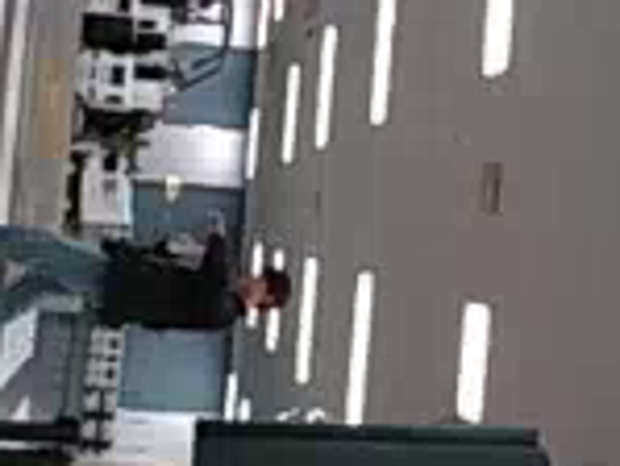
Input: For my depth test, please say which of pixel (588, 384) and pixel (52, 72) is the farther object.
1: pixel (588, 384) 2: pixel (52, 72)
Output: 2
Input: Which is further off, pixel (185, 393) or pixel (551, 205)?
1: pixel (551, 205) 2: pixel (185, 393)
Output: 2
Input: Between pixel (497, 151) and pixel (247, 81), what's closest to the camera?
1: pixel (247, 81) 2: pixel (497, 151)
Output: 2
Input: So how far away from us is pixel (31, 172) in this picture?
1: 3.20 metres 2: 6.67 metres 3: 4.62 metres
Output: 2
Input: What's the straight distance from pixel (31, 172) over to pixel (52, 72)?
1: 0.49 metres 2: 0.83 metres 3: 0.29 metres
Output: 2
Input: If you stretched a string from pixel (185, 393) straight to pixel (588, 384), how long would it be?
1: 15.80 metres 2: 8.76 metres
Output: 2
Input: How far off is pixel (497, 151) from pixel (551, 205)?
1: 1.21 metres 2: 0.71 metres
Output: 2
